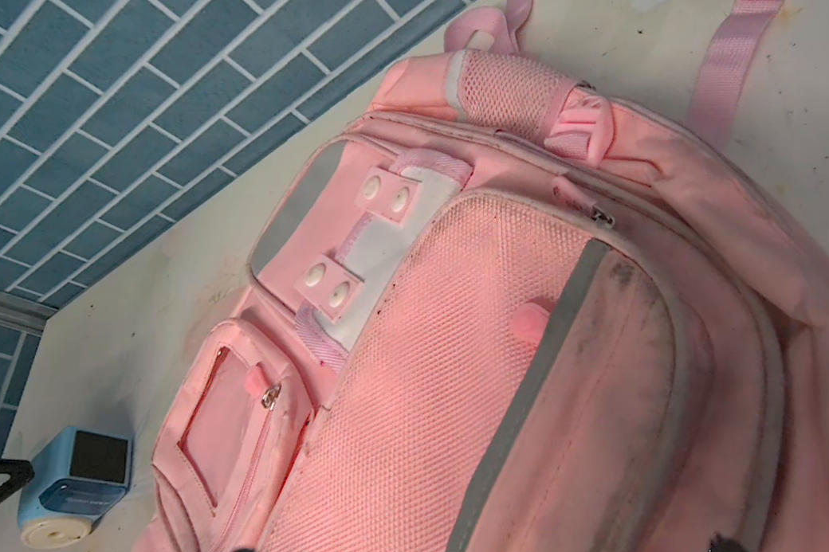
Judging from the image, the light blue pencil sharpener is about 10.1 cm long.
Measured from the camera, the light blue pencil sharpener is 45.2 cm away.
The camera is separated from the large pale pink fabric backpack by 19.0 cm.
